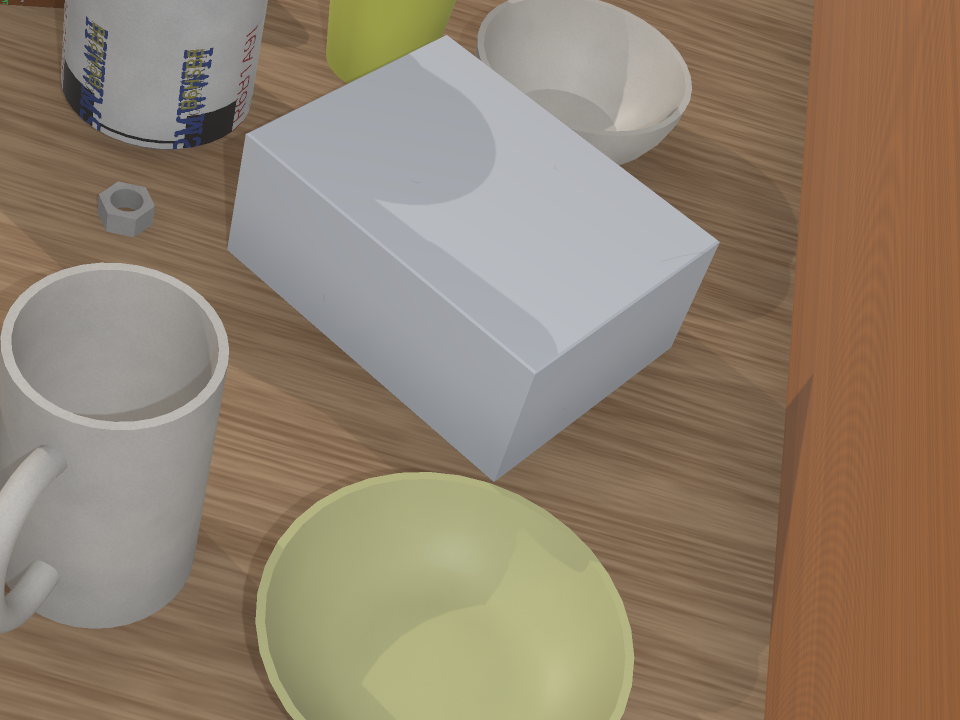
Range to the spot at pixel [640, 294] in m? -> 0.608 meters
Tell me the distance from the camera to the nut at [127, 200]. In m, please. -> 0.664 meters
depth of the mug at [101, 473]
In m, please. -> 0.477 meters
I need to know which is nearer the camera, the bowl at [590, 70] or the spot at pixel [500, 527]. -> the spot at pixel [500, 527]
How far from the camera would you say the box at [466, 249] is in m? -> 0.603 meters
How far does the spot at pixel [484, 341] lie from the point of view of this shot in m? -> 0.580 meters
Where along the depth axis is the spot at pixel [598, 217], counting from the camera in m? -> 0.631 meters
